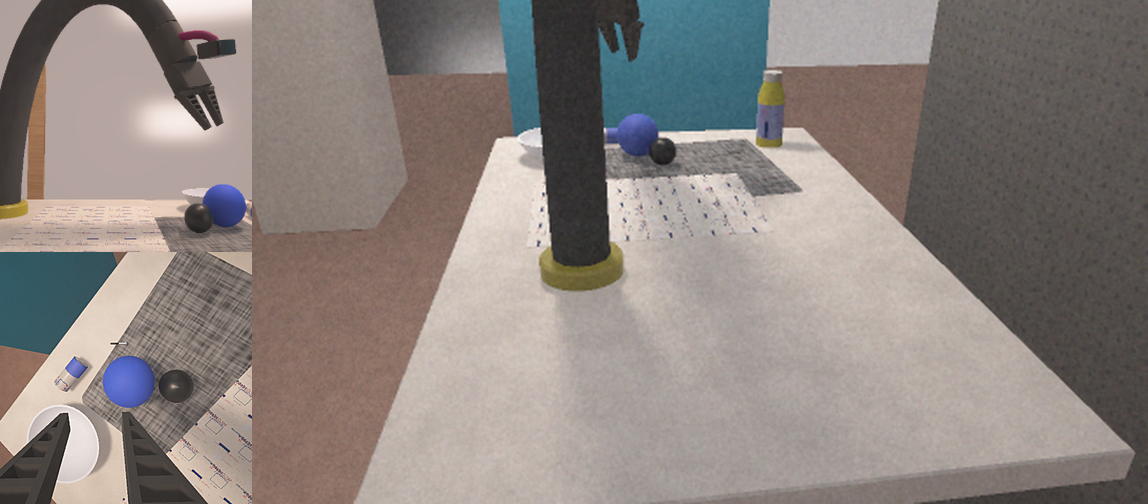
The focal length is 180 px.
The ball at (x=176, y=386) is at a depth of 8.5 in.
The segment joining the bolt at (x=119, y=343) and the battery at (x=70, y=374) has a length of 3.3 in.
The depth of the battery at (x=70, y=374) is 9.9 in.
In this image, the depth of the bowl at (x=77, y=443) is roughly 10.8 in.
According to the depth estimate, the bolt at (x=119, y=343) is 10.3 in from the camera.
